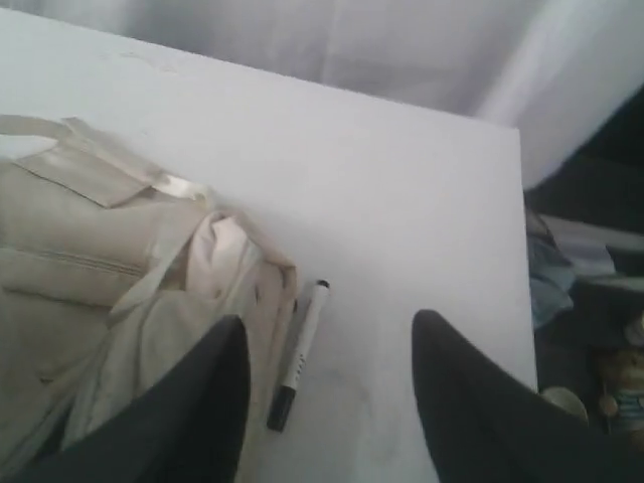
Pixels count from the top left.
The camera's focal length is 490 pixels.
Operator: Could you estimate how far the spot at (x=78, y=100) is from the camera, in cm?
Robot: 54.7 cm
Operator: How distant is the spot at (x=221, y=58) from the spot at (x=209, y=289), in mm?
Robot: 419 mm
